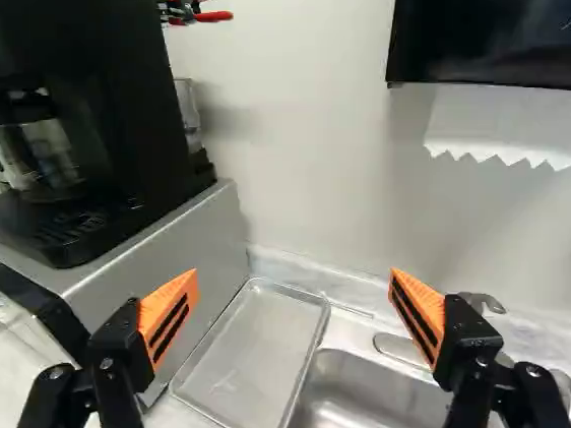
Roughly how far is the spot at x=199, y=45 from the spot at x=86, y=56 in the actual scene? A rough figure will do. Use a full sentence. The distance of the spot at x=199, y=45 from the spot at x=86, y=56 is about 28 centimetres.
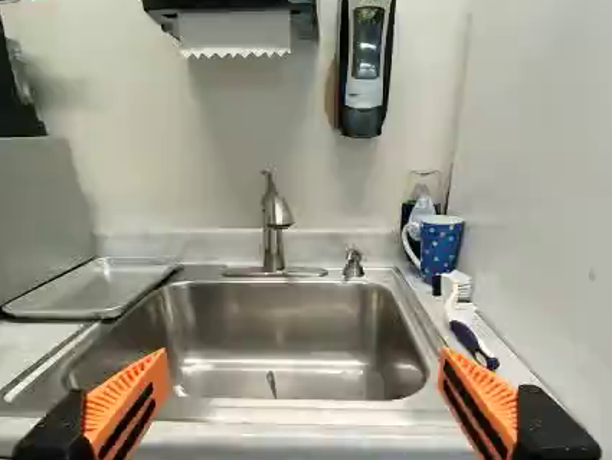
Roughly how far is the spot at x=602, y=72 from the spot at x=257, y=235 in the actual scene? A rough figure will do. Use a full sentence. The distance of the spot at x=602, y=72 from the spot at x=257, y=235 is about 72 centimetres.
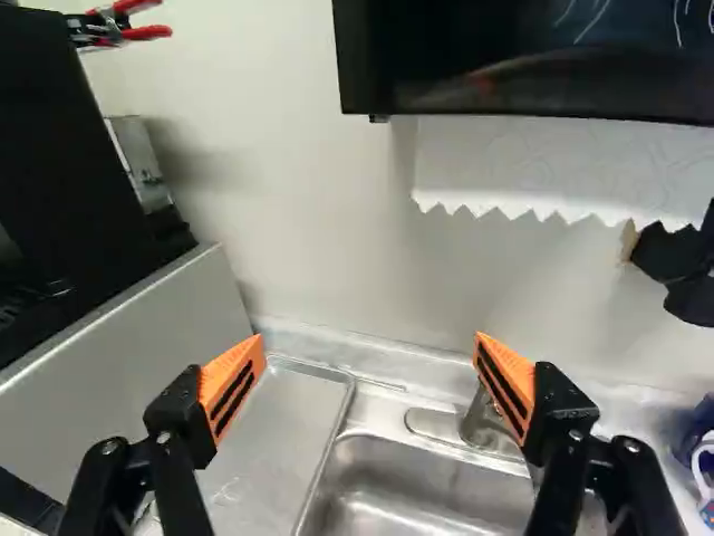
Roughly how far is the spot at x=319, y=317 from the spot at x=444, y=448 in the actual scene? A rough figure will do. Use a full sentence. The distance of the spot at x=319, y=317 from the spot at x=444, y=448 is about 35 centimetres.
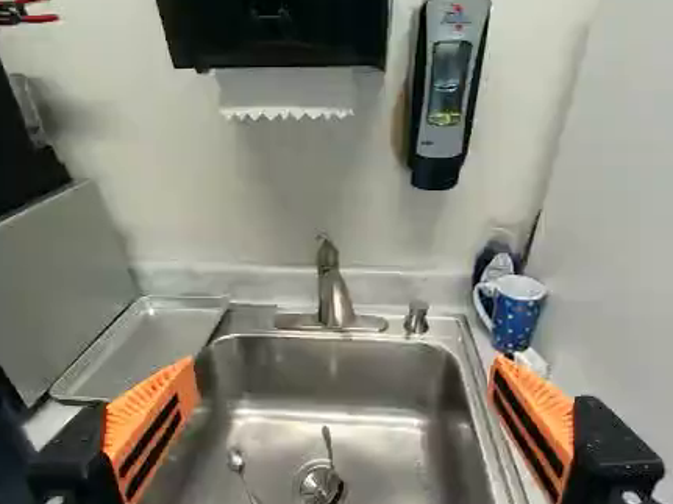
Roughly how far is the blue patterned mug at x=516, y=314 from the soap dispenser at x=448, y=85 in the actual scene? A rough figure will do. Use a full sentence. The distance of the blue patterned mug at x=516, y=314 from the soap dispenser at x=448, y=85 is about 42 centimetres.
